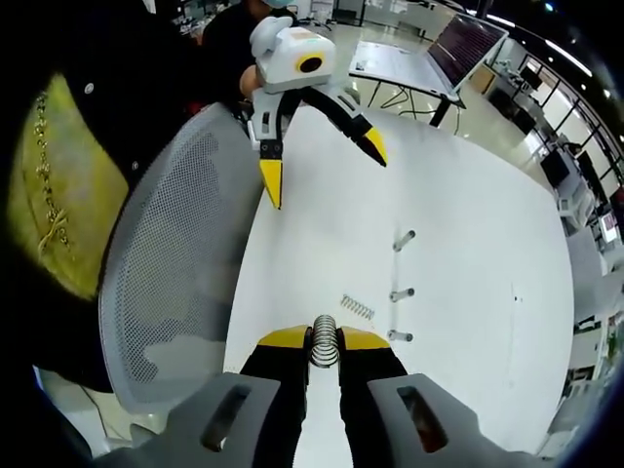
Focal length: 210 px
the spot at pixel (213,248) z distance from camera ... 307 mm
est. distance the spot at pixel (441,261) to the spot at pixel (176,272) ... 435 mm
range to the spot at pixel (420,146) ... 441 mm
the spot at pixel (458,298) distance to camera ... 304 mm
measured depth of the spot at pixel (441,261) ... 329 mm
